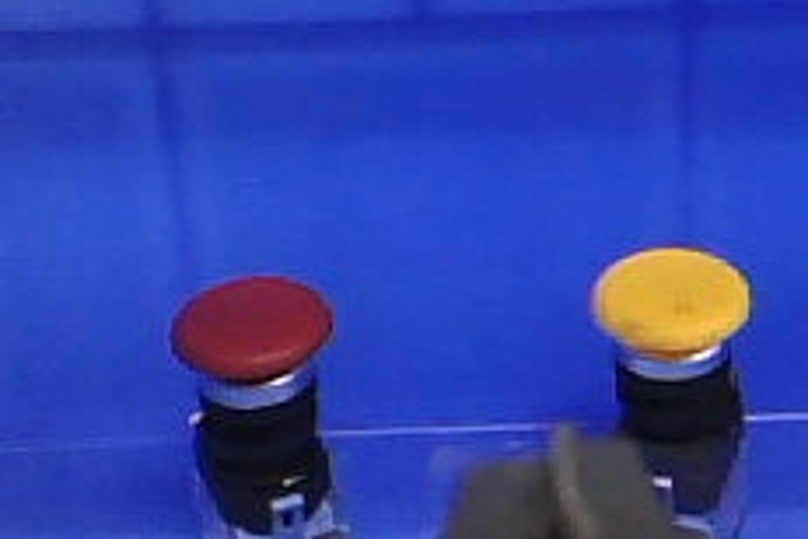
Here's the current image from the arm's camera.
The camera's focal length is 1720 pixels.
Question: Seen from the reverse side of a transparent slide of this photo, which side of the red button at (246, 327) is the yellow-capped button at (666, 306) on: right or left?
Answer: left

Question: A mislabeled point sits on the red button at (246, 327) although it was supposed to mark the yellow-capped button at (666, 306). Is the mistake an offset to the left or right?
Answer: left

